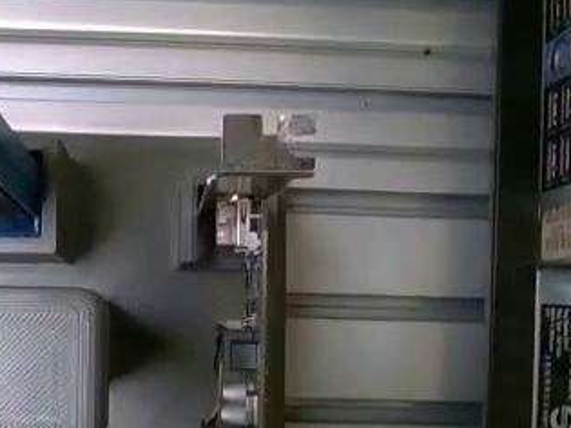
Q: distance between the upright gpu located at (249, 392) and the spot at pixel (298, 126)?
7 centimeters

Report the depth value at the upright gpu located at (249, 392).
18 centimeters

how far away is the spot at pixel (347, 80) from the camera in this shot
29 centimeters

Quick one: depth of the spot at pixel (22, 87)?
27 centimeters

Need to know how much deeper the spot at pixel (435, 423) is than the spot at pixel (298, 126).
12 centimeters

